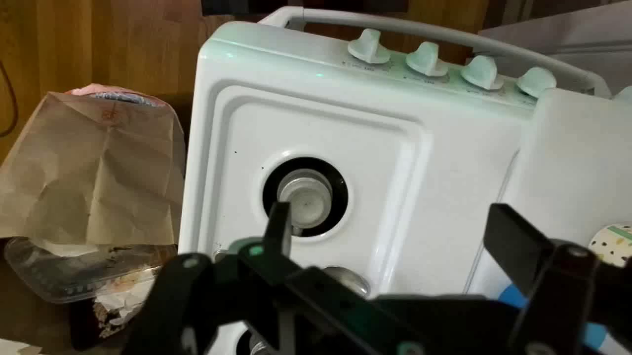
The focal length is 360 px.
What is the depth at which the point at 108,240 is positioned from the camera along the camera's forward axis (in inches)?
19.38

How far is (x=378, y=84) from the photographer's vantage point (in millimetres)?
383

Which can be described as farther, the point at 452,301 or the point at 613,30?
the point at 613,30

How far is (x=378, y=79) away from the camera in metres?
0.39

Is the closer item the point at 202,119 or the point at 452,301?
the point at 452,301

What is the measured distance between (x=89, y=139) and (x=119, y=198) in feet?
0.41

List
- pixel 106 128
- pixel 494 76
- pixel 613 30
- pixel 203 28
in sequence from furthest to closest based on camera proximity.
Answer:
pixel 203 28 > pixel 613 30 > pixel 106 128 > pixel 494 76

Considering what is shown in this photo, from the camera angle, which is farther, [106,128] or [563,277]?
[106,128]

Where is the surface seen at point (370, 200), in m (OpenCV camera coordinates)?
(0.062, 0.026, 0.433)

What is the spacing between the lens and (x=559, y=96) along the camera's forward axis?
0.37 meters

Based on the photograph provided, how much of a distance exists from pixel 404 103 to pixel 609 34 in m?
0.56

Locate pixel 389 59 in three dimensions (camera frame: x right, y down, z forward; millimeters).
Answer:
(84, -140, 425)

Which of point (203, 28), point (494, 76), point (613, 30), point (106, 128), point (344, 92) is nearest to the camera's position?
point (344, 92)

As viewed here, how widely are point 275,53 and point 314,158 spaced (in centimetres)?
12.1

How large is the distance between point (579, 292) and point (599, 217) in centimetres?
40.8

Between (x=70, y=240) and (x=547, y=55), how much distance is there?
3.271ft

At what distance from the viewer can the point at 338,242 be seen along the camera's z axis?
44.9cm

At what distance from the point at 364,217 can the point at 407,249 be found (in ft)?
0.21

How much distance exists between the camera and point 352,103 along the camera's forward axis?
1.260 feet

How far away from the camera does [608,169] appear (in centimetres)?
39.2

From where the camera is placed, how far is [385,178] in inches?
16.74

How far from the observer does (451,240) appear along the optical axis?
1.401 ft

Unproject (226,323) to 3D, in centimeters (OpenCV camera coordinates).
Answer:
(-2.9, 4.6, 11.5)
